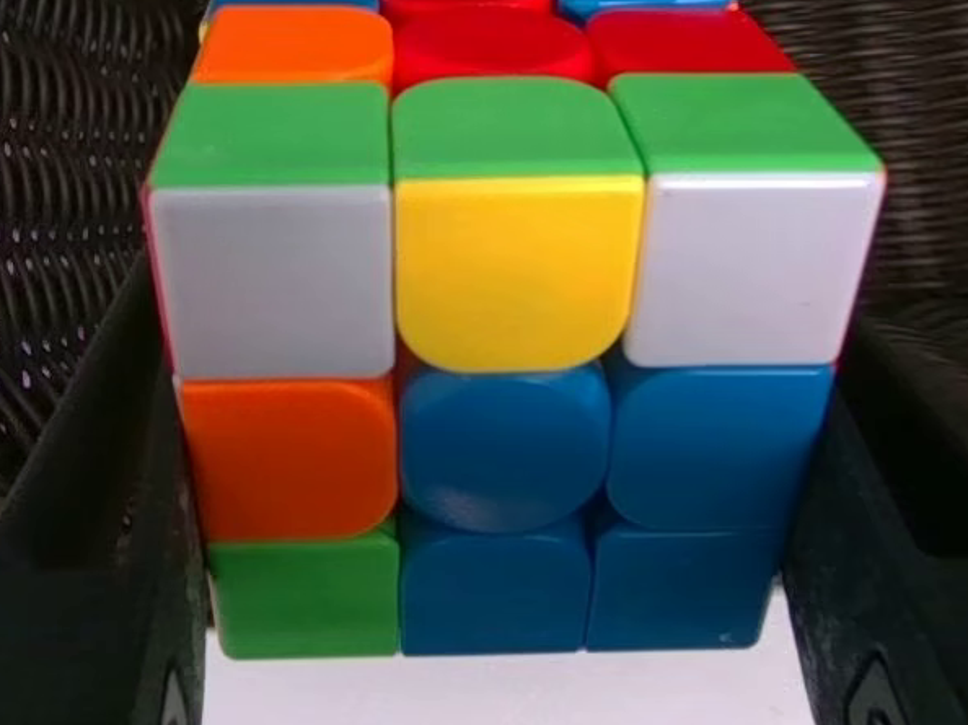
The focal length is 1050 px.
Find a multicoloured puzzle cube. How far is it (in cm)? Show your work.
Location: (519, 191)
Edge pixels: (161, 311), (853, 294)
Span in pixels = sqrt((853 - 161)**2 + (311 - 294)**2) = 692 px
True span ~ 6.0 cm
Distance from the camera = focal length * true span / span in pixels = 1050 * 6.0 / 692 = 9.1 cm
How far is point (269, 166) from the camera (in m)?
0.086
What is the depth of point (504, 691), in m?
0.273
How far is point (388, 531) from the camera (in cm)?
10.7
